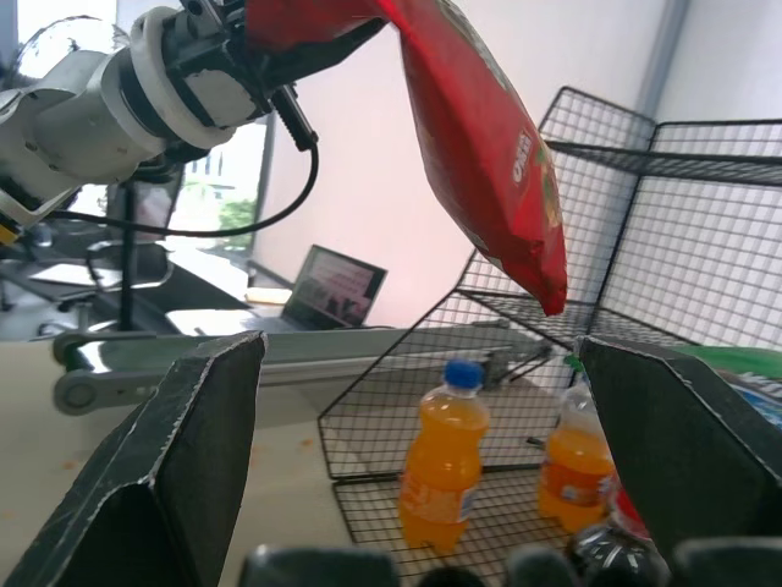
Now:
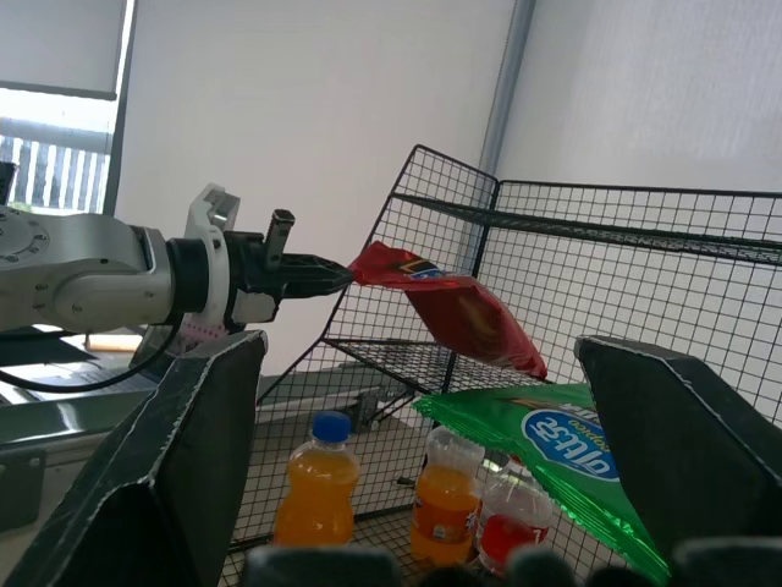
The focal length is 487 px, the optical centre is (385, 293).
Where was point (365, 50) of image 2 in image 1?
out of view
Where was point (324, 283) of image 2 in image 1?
moved
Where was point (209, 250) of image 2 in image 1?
moved
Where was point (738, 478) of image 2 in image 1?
on the gripper
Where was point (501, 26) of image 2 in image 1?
out of view
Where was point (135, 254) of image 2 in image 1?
moved
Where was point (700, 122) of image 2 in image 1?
out of view
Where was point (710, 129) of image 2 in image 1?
out of view
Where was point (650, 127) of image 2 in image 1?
out of view
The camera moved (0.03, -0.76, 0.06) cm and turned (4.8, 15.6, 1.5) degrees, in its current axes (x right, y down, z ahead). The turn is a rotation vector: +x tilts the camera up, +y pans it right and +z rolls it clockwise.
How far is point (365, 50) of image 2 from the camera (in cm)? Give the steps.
In image 1: out of view, so can't triangulate
Depth ≈ 77.9 cm
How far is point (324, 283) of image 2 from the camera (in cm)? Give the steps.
In image 1: it moved, so can't triangulate
Depth ≈ 33.2 cm
